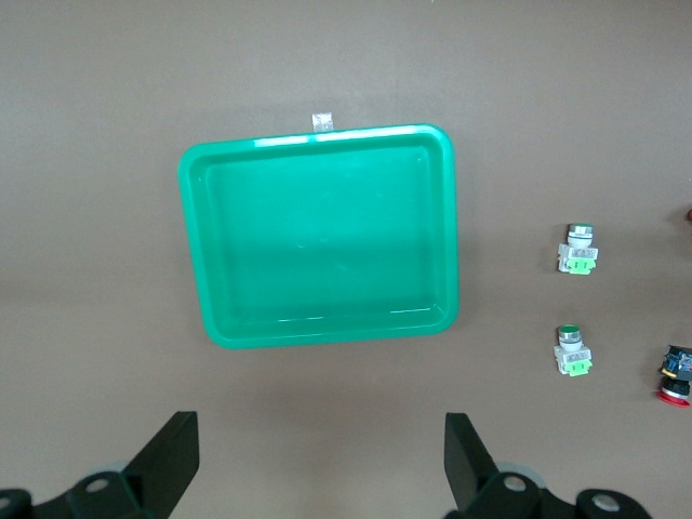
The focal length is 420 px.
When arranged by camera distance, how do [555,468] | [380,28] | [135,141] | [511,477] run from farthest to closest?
[555,468] > [135,141] > [380,28] > [511,477]

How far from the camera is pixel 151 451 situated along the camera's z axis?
0.394ft

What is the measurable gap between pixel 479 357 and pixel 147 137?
52.6cm

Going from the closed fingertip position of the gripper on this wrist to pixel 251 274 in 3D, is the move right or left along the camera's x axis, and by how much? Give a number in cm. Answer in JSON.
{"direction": "left", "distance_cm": 12.0}

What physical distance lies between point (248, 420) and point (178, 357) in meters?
0.136

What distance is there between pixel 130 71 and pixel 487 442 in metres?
0.693

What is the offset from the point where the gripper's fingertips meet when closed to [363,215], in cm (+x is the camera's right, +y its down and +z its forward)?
(2.9, -12.5, 37.6)

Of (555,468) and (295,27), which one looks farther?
(555,468)

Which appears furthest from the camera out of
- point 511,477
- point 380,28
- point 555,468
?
point 555,468

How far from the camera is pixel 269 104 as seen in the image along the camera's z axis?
0.511 meters

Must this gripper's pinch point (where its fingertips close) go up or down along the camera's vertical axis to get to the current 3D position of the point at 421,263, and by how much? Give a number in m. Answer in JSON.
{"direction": "up", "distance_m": 0.063}

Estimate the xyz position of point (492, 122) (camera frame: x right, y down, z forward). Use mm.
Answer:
(176, -174, 513)

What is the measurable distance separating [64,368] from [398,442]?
1.624 ft

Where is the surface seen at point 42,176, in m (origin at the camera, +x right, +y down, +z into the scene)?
(-0.394, -0.112, 0.533)

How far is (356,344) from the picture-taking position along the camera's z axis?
582 millimetres

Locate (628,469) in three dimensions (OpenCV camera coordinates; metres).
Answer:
(0.421, 0.310, 0.626)

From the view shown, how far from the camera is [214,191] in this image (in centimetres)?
53.4

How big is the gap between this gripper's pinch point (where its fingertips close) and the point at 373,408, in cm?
46.6

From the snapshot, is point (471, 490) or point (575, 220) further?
point (575, 220)

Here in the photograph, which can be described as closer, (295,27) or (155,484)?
(155,484)

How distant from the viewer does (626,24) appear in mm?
487

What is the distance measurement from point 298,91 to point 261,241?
7.60 inches

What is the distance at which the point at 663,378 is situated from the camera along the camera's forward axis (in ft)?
1.930

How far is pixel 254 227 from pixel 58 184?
0.845ft

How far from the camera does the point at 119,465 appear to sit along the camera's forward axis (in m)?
0.629

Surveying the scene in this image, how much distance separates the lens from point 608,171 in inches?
20.69

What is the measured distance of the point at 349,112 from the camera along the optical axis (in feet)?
1.682
